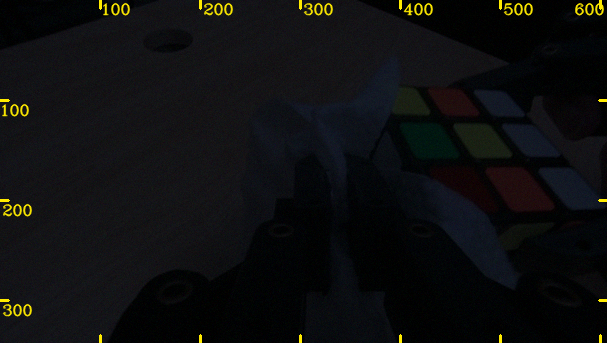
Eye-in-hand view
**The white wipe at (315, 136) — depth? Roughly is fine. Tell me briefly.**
The white wipe at (315, 136) sits 101 millimetres from the camera.

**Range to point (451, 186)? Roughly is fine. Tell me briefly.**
The range from the camera to point (451, 186) is 118 millimetres.

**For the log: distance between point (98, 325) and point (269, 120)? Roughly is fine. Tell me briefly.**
Straight-line distance, point (98, 325) to point (269, 120): 136 millimetres.

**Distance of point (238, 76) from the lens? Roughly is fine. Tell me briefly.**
The range from the camera to point (238, 76) is 295 millimetres.

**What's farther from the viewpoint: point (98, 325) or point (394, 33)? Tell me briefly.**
Of the pair point (98, 325) and point (394, 33), the one farther out is point (394, 33).

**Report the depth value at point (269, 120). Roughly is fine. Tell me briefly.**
Seen from the camera, point (269, 120) lies at a depth of 127 millimetres.

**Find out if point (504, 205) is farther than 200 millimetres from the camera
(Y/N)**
N

